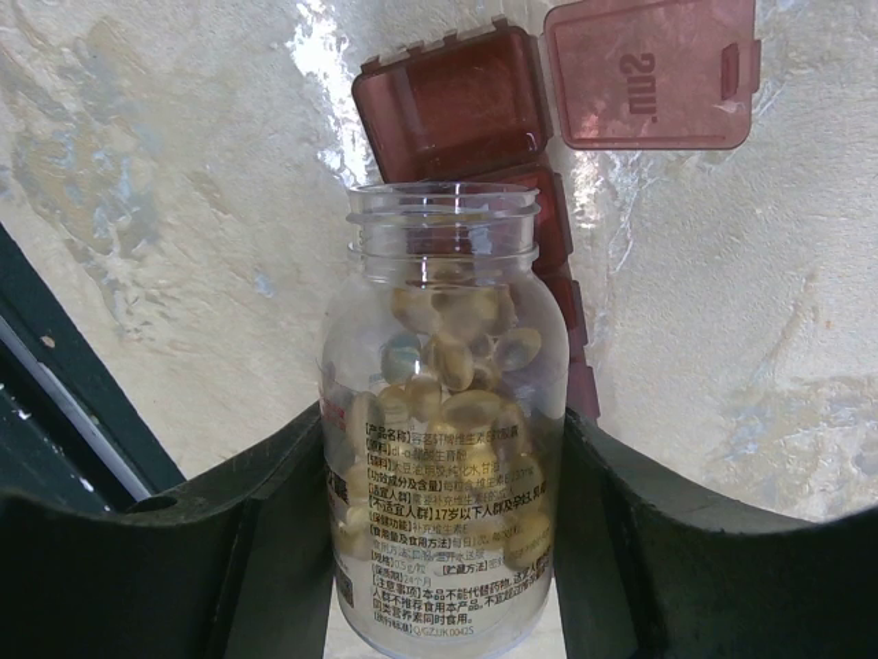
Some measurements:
Input: Tell me how much farther the gripper must advance to line up with the dark red organizer strip seen at (x=461, y=102). Tell me briefly.
Output: Roughly 32 mm ahead of the tips.
